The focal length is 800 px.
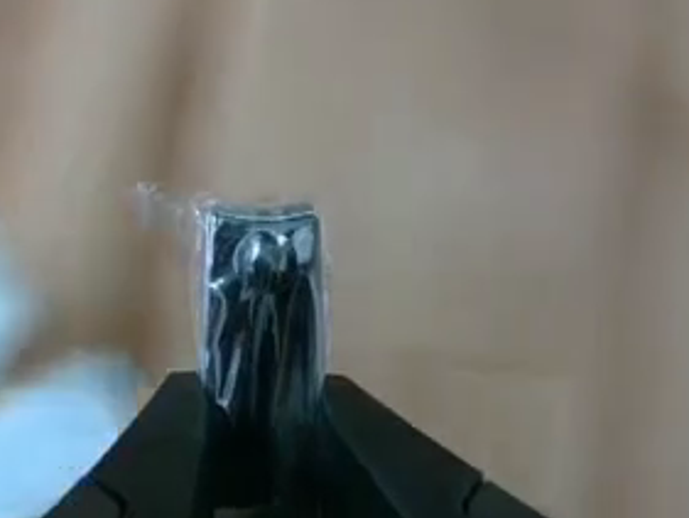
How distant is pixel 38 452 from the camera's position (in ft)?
0.552

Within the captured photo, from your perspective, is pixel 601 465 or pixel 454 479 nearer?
pixel 454 479

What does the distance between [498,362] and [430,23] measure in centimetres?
7.8

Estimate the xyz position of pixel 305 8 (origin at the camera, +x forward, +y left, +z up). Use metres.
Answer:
(0.193, 0.010, 0.059)

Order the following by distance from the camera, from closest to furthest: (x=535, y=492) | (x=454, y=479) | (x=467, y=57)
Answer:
(x=454, y=479)
(x=535, y=492)
(x=467, y=57)

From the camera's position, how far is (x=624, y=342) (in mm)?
172

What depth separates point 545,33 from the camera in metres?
0.188

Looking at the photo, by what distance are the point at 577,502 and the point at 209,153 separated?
10.7 cm

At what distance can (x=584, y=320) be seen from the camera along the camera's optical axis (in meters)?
0.174

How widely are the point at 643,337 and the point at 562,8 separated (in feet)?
0.241

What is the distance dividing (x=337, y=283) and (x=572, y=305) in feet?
0.157

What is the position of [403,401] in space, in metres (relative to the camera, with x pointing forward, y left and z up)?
(0.172, -0.011, -0.030)

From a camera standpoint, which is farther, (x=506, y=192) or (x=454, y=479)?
(x=506, y=192)

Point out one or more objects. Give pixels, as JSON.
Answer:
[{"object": "small clear-wrapped toiletry", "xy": [256, 293]}]

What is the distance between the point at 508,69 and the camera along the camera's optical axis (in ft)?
0.612

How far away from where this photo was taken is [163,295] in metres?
0.179

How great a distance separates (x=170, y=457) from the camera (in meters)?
0.077

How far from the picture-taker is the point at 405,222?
180mm
